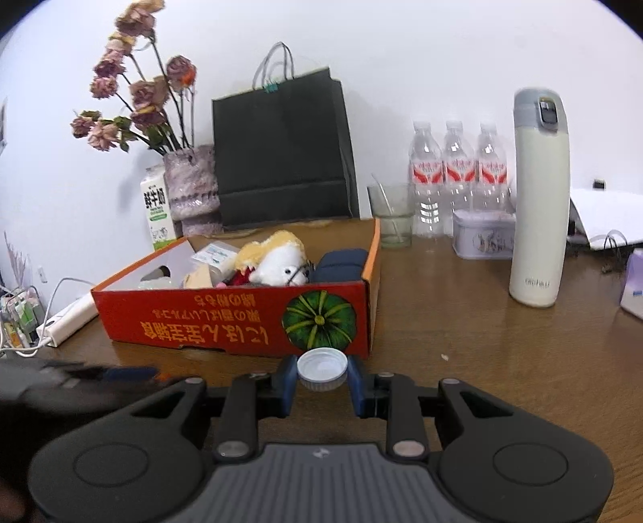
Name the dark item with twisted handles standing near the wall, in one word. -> Bag
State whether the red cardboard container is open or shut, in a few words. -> It is open.
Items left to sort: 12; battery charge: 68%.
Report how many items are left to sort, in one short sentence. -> There are 12 items left to sort.
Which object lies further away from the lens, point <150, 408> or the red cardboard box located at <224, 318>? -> the red cardboard box located at <224, 318>
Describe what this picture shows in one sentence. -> A black gripper holds a white round cap above a brown table, with an assortment of household items set out against a white wall.
